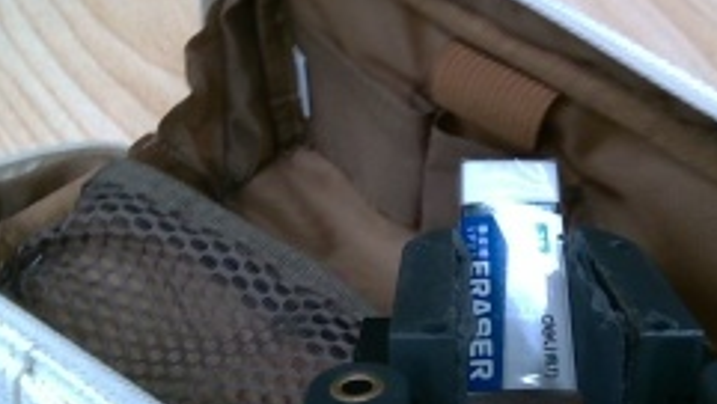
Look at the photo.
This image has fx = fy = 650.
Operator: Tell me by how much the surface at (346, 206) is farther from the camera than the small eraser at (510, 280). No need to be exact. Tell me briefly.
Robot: Something like 110 mm.
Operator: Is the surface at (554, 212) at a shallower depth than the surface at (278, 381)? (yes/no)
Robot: yes
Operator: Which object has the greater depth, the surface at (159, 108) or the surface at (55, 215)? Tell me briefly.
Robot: It's the surface at (159, 108).
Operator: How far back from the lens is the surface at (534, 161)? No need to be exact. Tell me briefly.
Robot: Approximately 120 mm.
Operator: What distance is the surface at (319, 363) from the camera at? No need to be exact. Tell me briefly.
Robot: It's roughly 128 mm from the lens.
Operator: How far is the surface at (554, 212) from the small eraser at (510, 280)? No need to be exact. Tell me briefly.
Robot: approx 14 mm
